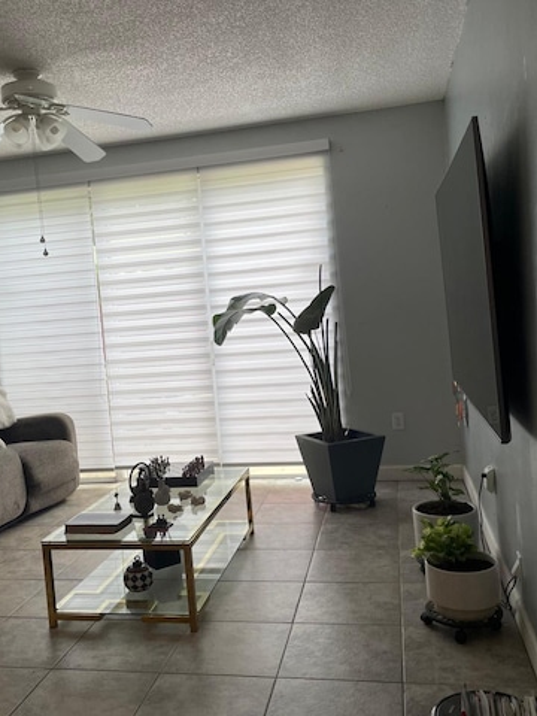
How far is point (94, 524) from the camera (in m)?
3.121
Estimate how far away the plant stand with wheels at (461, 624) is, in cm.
259.2
